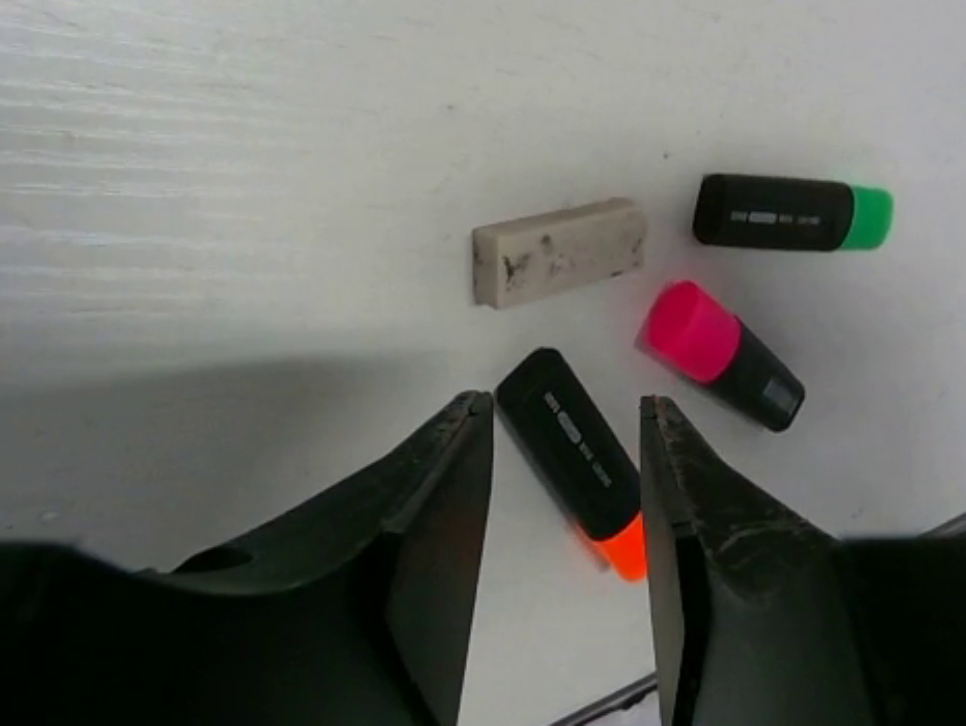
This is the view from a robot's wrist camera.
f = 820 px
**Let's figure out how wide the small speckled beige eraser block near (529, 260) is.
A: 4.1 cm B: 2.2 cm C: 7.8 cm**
B

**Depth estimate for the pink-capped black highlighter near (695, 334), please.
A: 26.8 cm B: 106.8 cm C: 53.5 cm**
A

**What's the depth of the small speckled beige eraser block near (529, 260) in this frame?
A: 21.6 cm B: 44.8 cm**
A

